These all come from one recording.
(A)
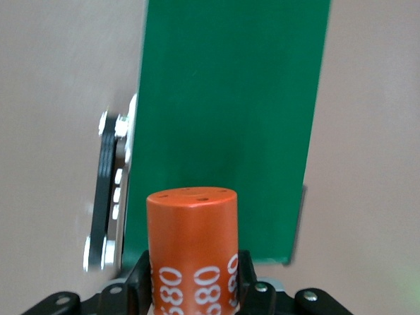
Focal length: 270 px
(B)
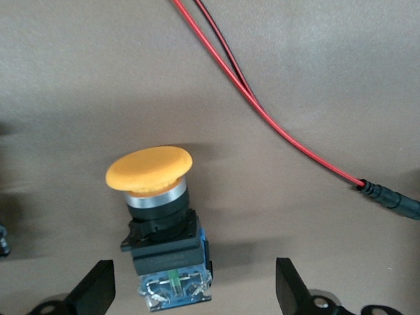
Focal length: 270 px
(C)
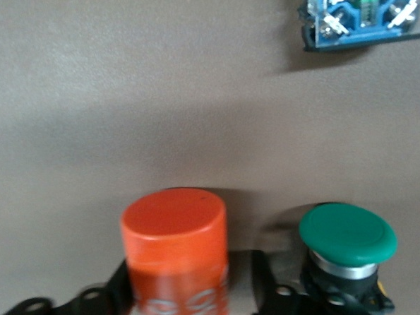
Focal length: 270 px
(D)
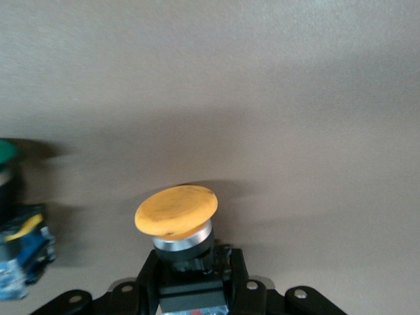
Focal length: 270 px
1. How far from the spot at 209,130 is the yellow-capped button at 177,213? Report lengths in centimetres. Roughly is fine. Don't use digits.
four centimetres
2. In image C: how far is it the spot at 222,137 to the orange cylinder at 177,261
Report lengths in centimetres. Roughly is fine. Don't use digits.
six centimetres
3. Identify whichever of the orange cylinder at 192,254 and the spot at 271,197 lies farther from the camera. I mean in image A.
the spot at 271,197
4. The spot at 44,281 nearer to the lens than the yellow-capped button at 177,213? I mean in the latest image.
no
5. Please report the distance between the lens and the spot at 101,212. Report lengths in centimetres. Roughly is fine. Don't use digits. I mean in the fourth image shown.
fifteen centimetres
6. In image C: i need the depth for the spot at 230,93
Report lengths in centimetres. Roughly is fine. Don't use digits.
twelve centimetres
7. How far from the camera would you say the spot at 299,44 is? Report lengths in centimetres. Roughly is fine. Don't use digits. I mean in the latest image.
twelve centimetres
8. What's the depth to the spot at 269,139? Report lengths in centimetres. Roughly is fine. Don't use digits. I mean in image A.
twenty-three centimetres
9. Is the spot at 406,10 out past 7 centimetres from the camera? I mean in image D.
yes
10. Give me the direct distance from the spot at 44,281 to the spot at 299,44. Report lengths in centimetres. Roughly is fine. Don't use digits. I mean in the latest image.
twenty centimetres
